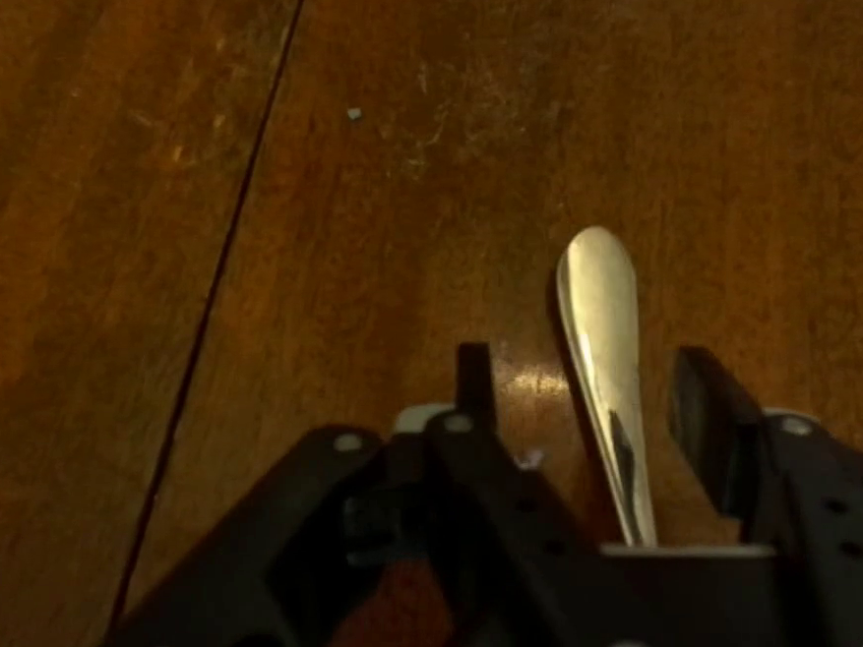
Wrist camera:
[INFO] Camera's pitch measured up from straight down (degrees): 19
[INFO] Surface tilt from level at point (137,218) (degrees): 0
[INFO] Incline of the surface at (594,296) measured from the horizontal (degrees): 5
